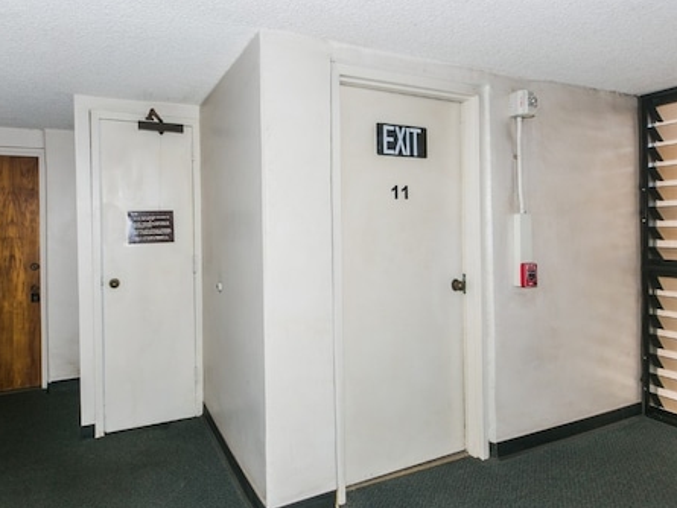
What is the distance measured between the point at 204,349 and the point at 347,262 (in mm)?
1560

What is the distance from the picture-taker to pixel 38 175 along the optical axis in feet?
12.2

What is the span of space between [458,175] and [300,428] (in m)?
1.75

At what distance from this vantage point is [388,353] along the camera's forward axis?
2.54 m

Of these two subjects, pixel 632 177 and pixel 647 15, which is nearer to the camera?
pixel 647 15

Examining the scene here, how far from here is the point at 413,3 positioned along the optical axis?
1757 mm

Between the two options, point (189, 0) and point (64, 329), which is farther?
point (64, 329)

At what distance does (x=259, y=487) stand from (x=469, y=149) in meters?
2.24

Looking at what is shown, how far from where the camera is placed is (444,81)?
2499 mm

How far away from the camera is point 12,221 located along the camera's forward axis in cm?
363

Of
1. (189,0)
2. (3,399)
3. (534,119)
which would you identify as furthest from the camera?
(3,399)

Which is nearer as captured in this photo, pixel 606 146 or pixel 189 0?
pixel 189 0

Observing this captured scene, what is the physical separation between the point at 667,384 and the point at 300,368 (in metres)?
2.90

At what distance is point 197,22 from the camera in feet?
5.89

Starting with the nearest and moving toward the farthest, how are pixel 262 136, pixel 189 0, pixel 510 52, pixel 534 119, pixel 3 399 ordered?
pixel 189 0 < pixel 262 136 < pixel 510 52 < pixel 534 119 < pixel 3 399

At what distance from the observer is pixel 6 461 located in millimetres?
2575

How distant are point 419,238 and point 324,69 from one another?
3.67 feet

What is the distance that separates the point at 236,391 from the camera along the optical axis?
2.47 m

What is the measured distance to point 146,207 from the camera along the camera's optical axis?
3035 millimetres

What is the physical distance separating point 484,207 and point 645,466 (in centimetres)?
179

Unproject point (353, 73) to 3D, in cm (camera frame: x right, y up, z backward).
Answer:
(7, 96, -220)

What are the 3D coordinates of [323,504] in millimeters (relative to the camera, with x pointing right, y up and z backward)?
(-88, -1249, -2196)

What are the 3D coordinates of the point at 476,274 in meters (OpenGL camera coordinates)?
(0.84, -0.12, -2.69)
